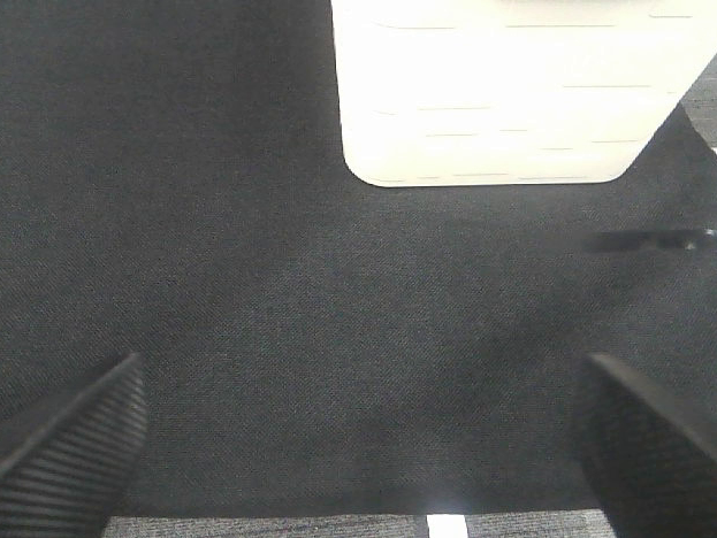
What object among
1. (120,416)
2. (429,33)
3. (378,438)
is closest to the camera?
(120,416)

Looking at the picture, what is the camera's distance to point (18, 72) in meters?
0.476

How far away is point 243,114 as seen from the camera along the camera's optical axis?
1.511ft

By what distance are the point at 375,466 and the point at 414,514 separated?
0.102 feet

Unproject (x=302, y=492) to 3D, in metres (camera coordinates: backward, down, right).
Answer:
(-0.312, 0.118, -0.030)

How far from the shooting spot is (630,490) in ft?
0.312

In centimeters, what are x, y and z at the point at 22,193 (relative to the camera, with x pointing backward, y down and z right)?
(-40.9, -5.3, -23.7)

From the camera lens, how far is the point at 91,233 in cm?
39.3

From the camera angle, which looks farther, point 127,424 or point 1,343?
point 1,343

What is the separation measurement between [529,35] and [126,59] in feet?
1.157

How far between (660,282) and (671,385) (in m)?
0.074

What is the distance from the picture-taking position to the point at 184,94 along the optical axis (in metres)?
0.470

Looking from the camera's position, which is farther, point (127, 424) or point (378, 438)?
point (378, 438)

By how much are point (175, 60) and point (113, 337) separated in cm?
26.1

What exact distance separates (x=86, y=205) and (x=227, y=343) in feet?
0.496

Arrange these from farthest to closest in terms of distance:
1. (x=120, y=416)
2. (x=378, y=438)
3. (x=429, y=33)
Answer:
(x=378, y=438), (x=429, y=33), (x=120, y=416)

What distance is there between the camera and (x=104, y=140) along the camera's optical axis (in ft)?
1.442

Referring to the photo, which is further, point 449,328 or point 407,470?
point 449,328

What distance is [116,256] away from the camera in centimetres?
38.4

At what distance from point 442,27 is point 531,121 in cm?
10.3

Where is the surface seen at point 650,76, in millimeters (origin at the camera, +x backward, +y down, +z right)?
(-328, -110, 167)

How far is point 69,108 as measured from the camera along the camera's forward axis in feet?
1.497

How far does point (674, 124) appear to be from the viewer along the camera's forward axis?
1.551 ft
